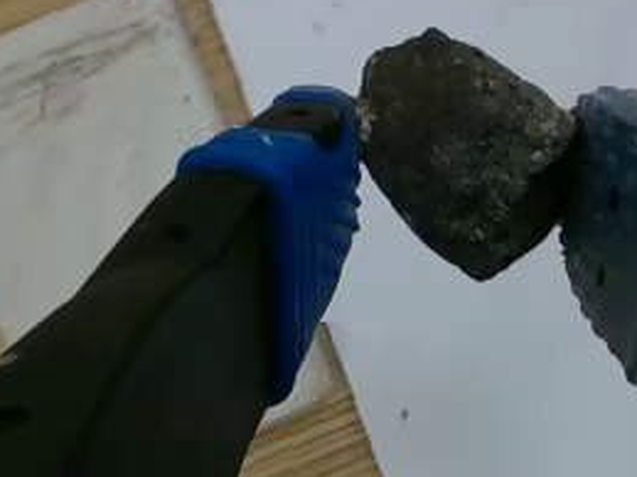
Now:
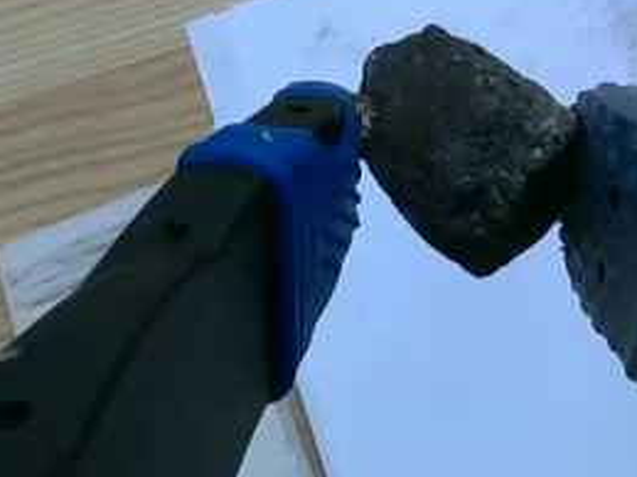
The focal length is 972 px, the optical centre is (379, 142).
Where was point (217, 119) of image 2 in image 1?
out of view
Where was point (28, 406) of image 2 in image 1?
on the gripper
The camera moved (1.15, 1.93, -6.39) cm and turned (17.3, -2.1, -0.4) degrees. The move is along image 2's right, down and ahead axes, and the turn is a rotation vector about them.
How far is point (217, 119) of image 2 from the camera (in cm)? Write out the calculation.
Same point in image 1: out of view, so can't triangulate
Estimated depth: about 29.6 cm
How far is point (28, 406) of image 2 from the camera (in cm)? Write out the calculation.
Same point in image 1: it moves with the camera, so can't triangulate
Estimated depth: about 7.8 cm
